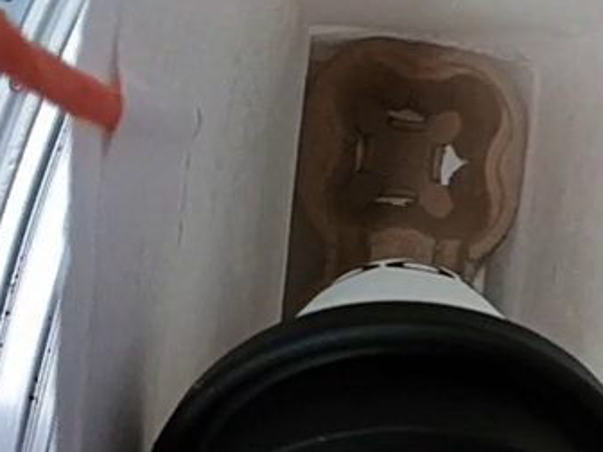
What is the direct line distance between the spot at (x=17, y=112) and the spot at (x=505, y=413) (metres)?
About 0.302 metres.
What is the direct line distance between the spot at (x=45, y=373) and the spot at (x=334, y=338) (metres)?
About 0.277 metres.
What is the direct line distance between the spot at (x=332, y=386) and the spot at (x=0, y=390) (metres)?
About 0.293 metres.
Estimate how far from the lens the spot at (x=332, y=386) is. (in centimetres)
About 8.3 centimetres.
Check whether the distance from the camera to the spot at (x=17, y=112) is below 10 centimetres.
No.
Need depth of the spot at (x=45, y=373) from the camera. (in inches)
About 12.4 inches.
